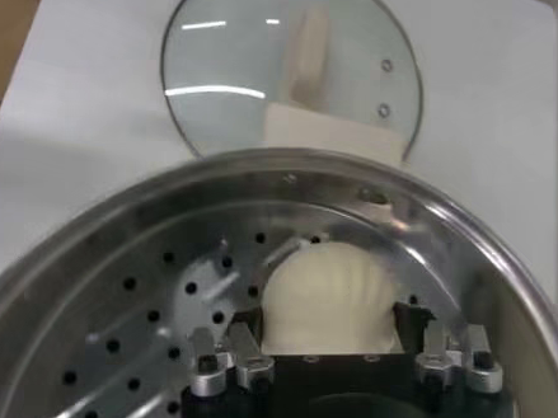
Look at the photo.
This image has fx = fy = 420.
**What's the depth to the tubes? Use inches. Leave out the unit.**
Not found

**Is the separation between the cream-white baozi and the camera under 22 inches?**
Yes

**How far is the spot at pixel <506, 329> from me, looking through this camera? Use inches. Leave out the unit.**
9.1

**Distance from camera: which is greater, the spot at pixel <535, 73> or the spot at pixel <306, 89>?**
spot at pixel <535, 73>

